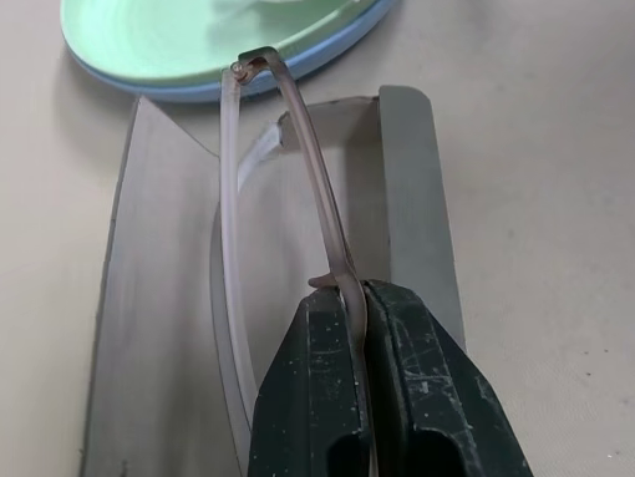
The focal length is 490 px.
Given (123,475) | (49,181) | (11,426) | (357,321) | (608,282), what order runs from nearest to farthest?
1. (357,321)
2. (123,475)
3. (608,282)
4. (11,426)
5. (49,181)

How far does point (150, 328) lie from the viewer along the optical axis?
0.136 metres

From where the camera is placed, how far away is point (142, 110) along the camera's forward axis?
5.66 inches

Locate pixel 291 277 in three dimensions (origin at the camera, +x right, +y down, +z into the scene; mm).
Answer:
(-10, 14, 181)

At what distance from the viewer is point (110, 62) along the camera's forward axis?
220mm

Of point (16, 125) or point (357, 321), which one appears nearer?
point (357, 321)

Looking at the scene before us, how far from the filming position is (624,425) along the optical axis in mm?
138

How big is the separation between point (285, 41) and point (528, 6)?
4.17 inches

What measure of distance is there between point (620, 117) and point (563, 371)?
97mm

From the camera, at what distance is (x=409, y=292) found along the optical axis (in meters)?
0.088

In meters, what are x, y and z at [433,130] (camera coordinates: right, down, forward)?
(0.039, -0.036, 0.165)

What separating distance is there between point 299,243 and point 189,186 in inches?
1.86

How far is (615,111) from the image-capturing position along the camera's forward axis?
0.182m

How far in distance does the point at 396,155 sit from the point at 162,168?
74 millimetres

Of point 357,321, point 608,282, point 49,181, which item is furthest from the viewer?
point 49,181

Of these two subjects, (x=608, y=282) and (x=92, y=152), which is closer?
(x=608, y=282)

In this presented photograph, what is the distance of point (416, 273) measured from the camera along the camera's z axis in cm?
14.2

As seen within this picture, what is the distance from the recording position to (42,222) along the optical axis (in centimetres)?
22.0

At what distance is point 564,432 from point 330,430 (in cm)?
11.0

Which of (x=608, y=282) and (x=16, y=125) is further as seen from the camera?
(x=16, y=125)

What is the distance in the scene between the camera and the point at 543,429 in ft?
0.465

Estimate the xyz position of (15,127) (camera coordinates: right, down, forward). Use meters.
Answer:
(-0.161, -0.059, 0.253)

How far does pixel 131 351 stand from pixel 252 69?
0.288 ft
